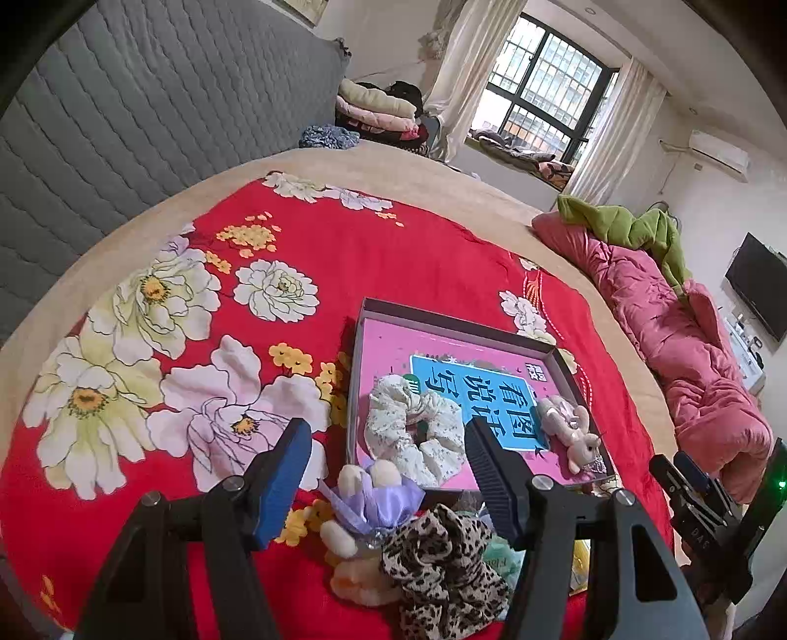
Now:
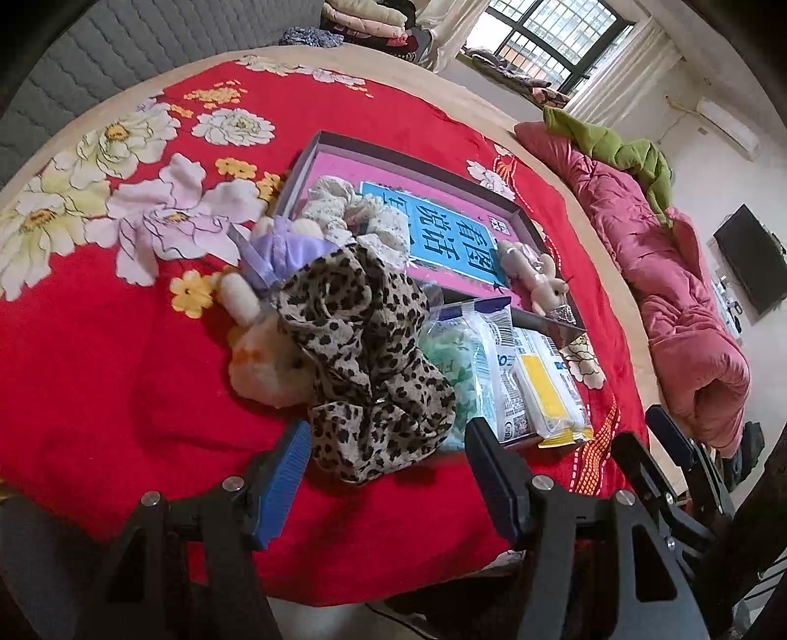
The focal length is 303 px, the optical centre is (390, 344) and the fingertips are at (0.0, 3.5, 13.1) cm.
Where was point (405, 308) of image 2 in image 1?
[476, 548]
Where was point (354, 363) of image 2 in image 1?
[439, 588]
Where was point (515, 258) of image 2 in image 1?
[554, 422]
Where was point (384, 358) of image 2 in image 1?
[459, 580]
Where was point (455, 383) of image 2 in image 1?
[508, 575]
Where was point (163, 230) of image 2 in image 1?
[239, 453]
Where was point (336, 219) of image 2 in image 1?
[402, 434]
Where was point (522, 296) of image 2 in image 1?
[560, 453]
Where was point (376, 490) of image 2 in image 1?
out of view
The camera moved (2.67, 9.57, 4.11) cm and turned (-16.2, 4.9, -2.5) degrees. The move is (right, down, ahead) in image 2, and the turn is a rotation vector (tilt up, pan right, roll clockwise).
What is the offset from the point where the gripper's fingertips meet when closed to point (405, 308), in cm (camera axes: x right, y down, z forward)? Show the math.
Match in image 1: (476, 548)
Lens distortion: too large to triangulate
Depth by eye ≈ 13.9 cm
Right of the camera = (x − centre x) × depth / focal length = (405 − 390) × 13.9 / 303 = 0.7 cm
Down from the camera = (y − centre y) × depth / focal length = (308 − 344) × 13.9 / 303 = -1.7 cm
Offset = (right, down, depth) − fingertips = (0.7, -1.7, 13.9) − (0.0, 3.5, 13.1) = (0.7, -5.2, 0.8) cm
Between the fingers? no
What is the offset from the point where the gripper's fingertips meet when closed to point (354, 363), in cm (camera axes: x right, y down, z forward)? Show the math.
Match in image 1: (439, 588)
Lens distortion: too large to triangulate
Depth by eye ≈ 13.6 cm
Right of the camera = (x − centre x) × depth / focal length = (354 − 390) × 13.6 / 303 = -1.6 cm
Down from the camera = (y − centre y) × depth / focal length = (363 − 344) × 13.6 / 303 = 0.9 cm
Offset = (right, down, depth) − fingertips = (-1.6, 0.9, 13.6) − (0.0, 3.5, 13.1) = (-1.6, -2.6, 0.5) cm
Between the fingers? no
